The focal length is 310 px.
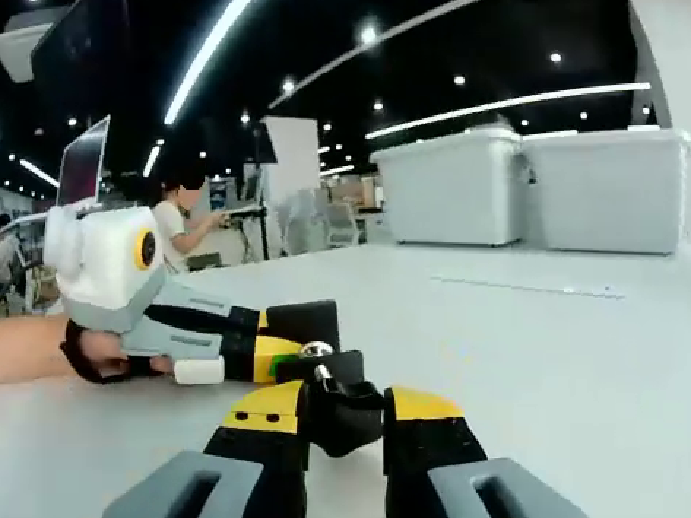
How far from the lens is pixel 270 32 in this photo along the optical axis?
8.890 ft

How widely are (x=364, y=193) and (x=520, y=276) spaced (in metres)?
4.130

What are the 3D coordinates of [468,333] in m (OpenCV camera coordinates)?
(0.108, 0.067, 0.254)

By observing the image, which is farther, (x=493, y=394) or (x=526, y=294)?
(x=526, y=294)

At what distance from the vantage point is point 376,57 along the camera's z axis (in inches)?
138.04

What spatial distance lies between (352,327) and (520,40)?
163.85 inches

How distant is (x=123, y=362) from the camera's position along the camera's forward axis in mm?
180

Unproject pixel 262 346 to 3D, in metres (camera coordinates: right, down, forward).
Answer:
(-0.053, 0.056, 0.187)

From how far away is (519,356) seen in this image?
0.197 metres

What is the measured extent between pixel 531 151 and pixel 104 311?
2.419 ft

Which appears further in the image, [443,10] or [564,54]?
[564,54]

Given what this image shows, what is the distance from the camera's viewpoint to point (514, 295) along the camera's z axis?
33.4 cm

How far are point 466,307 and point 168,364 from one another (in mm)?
291

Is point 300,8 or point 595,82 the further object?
point 595,82

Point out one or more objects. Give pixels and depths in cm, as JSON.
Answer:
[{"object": "clamp", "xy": [342, 418], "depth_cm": 10.5}]

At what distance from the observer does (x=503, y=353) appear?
206 millimetres

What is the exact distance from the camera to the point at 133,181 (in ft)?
14.084

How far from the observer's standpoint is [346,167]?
16.447ft
